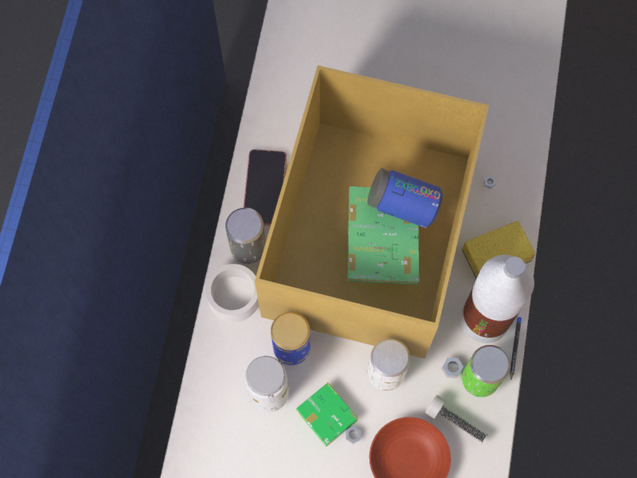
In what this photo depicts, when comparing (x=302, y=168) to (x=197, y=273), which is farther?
(x=197, y=273)

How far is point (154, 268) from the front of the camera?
2454 mm

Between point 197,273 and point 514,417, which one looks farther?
point 197,273

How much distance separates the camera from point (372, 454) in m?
1.85

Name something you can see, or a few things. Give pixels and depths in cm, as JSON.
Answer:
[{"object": "bowl", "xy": [409, 450], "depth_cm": 187.4}, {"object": "can", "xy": [486, 370], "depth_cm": 180.0}]

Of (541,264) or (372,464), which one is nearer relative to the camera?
(372,464)

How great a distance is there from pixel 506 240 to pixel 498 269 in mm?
278

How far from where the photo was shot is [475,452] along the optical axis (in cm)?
187.7

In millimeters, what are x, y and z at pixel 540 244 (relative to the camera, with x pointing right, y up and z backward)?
(572, -15, -2822)

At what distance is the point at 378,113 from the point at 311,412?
0.55 meters

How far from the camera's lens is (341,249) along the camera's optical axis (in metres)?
1.99

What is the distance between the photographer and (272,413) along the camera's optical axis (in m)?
1.90

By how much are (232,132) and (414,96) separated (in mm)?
1119

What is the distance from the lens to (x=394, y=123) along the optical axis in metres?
2.00

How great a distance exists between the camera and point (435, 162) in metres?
2.05

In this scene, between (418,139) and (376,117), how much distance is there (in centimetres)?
9.8

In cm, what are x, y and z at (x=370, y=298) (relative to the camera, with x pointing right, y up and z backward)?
(9.4, -10.7, -196.4)

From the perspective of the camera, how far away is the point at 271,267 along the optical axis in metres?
1.88
